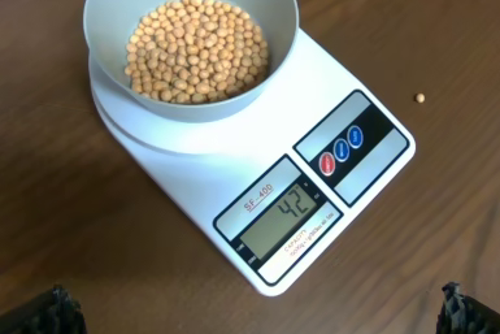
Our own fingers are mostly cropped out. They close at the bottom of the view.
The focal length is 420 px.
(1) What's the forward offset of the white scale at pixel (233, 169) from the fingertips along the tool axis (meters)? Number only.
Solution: 0.174
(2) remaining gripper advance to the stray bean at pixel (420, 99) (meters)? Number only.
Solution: 0.247
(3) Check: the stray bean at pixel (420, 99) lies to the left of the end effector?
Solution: No
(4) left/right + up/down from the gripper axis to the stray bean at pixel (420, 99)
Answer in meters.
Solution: right: 0.121, down: 0.023
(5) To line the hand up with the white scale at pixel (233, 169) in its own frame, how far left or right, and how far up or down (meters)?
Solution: left: 0.019, down: 0.048
